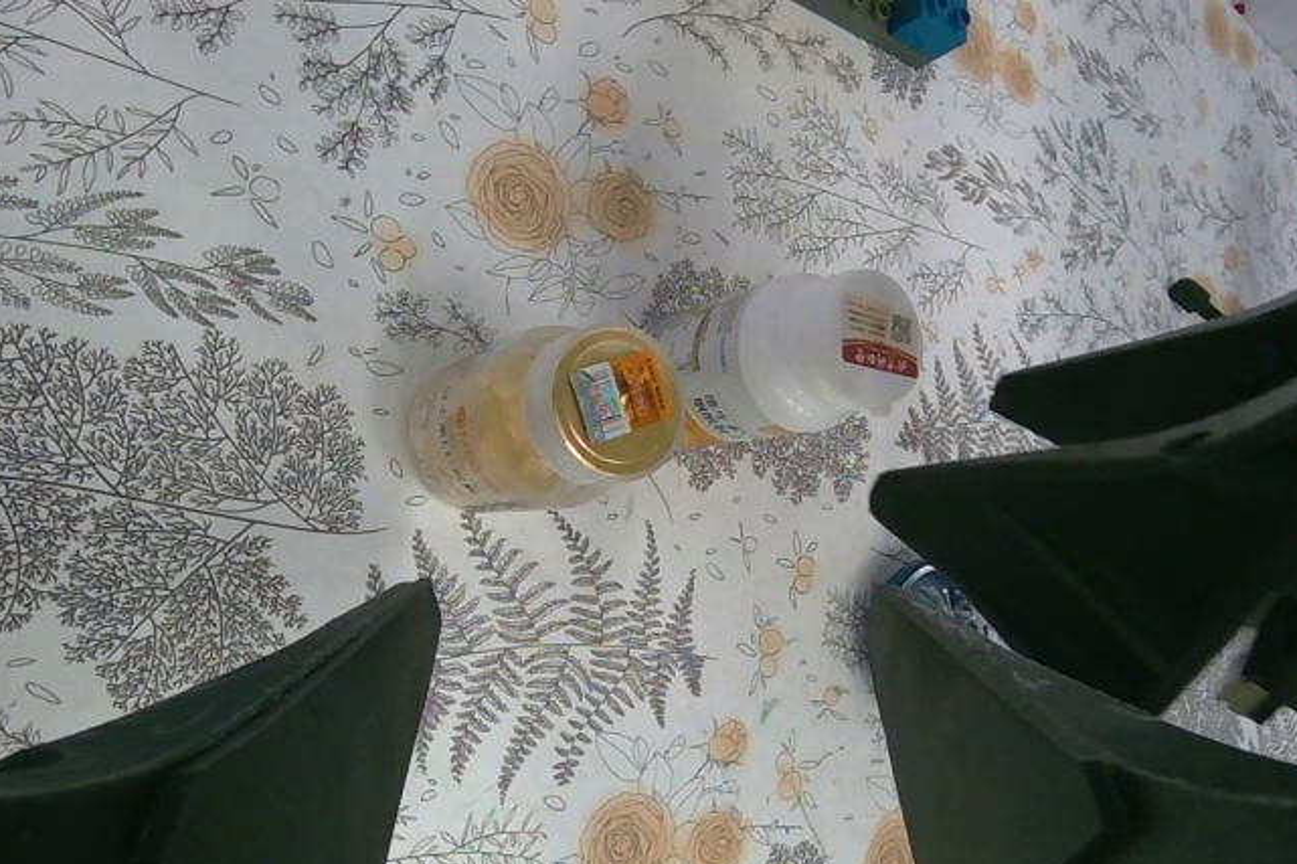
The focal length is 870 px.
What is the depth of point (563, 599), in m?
0.31
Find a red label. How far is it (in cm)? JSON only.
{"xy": [875, 355], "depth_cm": 24.8}
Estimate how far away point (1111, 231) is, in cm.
51.9
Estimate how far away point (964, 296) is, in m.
0.44
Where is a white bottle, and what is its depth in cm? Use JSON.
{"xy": [798, 355], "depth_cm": 24.9}
